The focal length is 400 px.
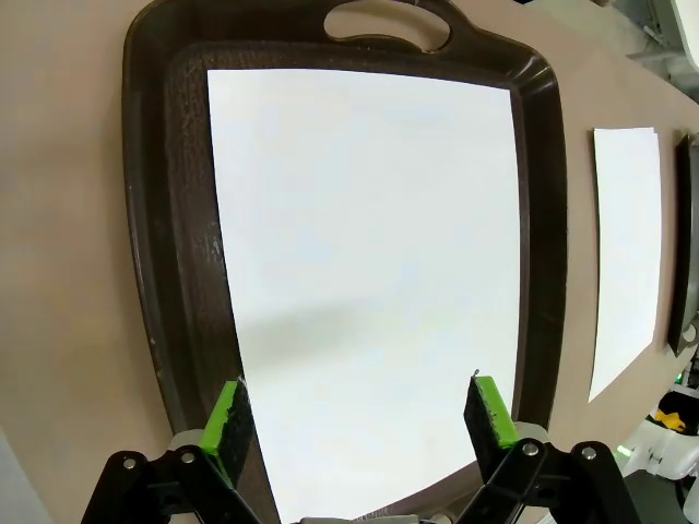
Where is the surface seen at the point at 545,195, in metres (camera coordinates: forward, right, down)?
(0.273, 0.153, -0.052)

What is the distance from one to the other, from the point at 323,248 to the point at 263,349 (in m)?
0.064

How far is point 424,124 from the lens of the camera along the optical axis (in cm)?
22.9

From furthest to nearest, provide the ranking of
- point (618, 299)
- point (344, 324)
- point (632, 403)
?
point (632, 403) → point (618, 299) → point (344, 324)

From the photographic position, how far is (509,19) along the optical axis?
26.0cm

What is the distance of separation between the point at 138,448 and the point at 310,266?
145mm

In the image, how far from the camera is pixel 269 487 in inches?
8.55

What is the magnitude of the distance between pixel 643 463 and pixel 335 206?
987 millimetres

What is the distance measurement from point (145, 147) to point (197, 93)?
0.038m

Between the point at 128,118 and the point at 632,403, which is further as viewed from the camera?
the point at 632,403

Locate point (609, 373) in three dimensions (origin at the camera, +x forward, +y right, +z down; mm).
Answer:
(413, 338, 143)

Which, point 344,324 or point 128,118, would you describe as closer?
point 128,118

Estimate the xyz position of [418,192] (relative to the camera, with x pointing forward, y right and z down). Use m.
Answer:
(0.234, 0.044, -0.043)

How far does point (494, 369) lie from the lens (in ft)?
0.951

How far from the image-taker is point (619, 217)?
0.367 metres

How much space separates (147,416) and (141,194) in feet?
0.392

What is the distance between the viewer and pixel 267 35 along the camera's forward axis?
17.8 cm

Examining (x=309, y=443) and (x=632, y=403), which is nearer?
(x=309, y=443)

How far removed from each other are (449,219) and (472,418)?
0.491 ft

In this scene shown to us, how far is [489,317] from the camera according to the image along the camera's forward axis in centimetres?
27.8

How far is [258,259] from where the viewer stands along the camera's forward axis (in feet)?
0.646

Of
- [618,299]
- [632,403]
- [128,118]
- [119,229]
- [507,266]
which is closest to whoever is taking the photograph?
[128,118]

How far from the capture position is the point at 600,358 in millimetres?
388
